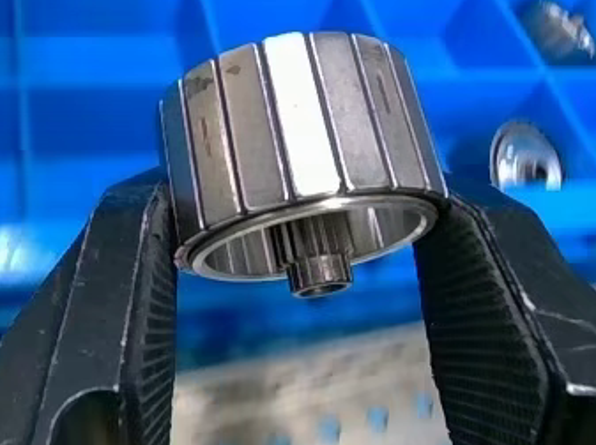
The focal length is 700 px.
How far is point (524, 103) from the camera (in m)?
0.220
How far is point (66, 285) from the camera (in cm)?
7.1
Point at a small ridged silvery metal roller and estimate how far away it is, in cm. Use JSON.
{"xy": [303, 165], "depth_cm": 8.0}
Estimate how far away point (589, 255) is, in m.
0.185
